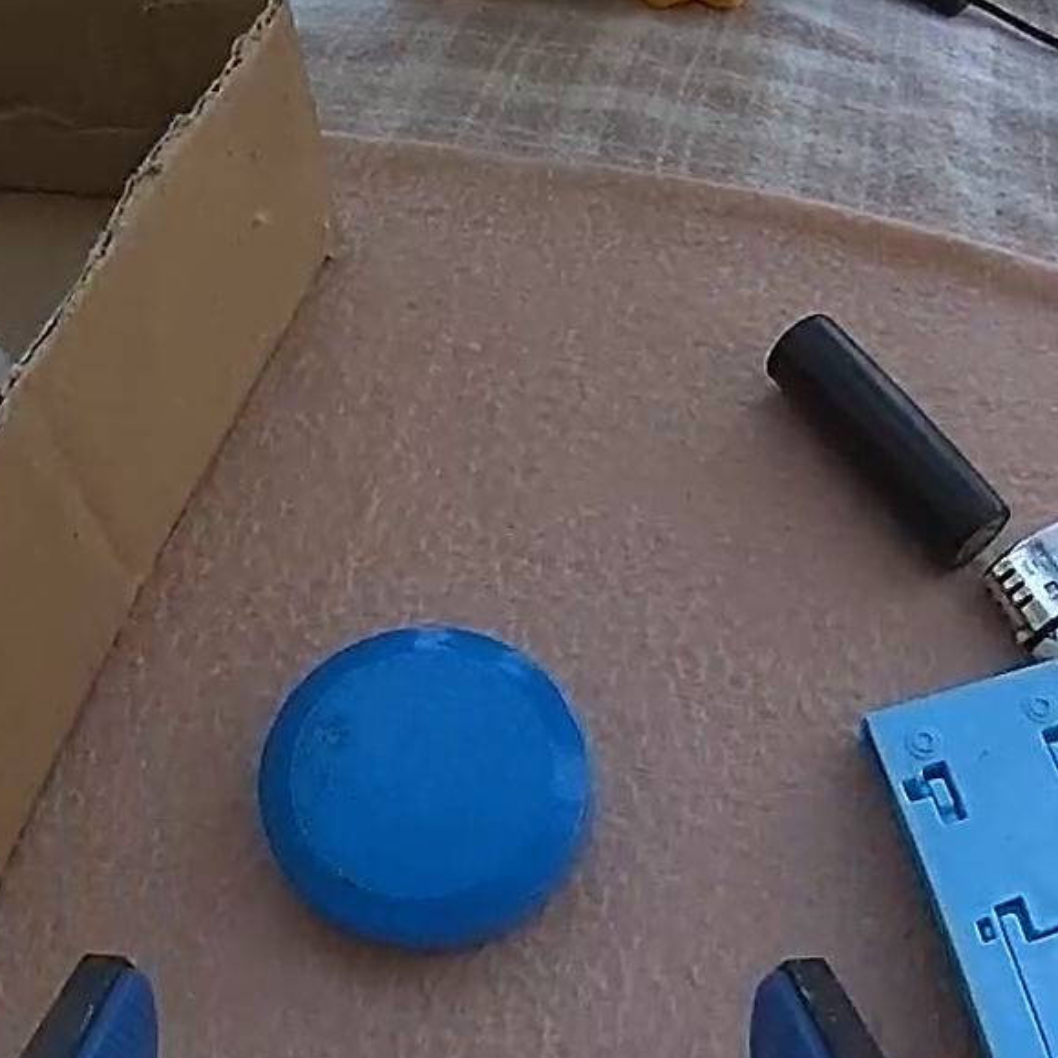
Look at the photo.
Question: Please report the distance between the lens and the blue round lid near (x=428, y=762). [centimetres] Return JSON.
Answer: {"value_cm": 16.8}

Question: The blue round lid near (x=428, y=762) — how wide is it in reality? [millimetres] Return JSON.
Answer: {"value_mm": 49}

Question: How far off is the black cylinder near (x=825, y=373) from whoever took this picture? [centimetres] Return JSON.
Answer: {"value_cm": 19.2}

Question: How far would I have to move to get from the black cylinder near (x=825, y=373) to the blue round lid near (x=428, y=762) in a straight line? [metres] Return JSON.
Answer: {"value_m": 0.102}

